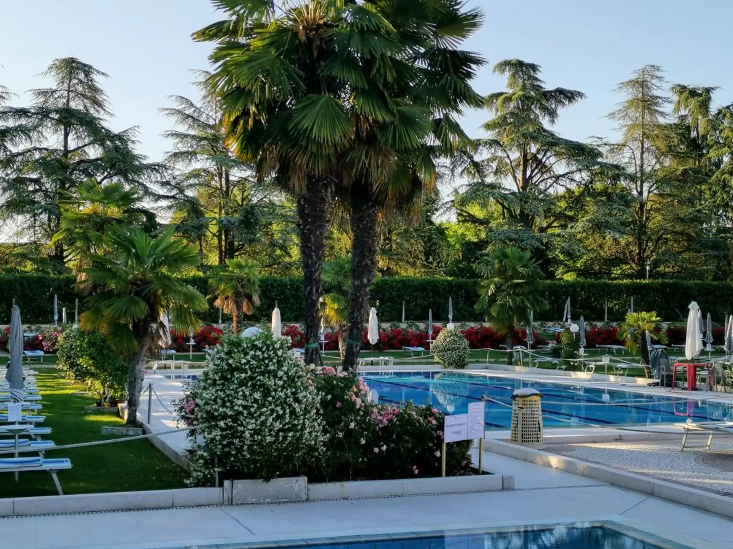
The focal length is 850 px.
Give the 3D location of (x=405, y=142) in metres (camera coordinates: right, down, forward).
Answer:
(0.58, -1.96, 12.85)

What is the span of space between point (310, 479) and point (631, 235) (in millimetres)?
36460

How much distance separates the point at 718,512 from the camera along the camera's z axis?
8672 millimetres

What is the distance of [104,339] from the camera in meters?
14.4

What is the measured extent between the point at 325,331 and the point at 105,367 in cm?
1698

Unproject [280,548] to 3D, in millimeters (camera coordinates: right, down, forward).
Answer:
(-726, 2325, 7109)

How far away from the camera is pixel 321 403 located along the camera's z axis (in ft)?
31.0

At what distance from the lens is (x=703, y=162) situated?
47.2 m

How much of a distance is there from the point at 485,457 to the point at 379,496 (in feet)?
10.4

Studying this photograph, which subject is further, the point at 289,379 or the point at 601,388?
the point at 601,388

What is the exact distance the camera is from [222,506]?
339 inches

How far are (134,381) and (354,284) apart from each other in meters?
3.89

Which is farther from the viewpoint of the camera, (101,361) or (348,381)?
(101,361)

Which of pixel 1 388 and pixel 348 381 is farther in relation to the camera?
pixel 1 388

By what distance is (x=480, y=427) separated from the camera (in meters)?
10.0

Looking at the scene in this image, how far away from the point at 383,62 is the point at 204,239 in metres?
28.1

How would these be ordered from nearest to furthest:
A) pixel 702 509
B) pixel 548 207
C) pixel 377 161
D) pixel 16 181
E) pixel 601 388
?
pixel 702 509 → pixel 377 161 → pixel 601 388 → pixel 16 181 → pixel 548 207

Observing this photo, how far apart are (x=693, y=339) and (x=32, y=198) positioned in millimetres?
25603

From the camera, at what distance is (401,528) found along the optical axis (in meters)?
7.84

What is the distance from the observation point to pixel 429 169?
13793mm

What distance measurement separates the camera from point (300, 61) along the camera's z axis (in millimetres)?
13157

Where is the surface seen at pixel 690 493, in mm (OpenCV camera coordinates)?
(3442, 2337, 9102)

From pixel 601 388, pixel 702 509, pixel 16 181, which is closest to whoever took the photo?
pixel 702 509
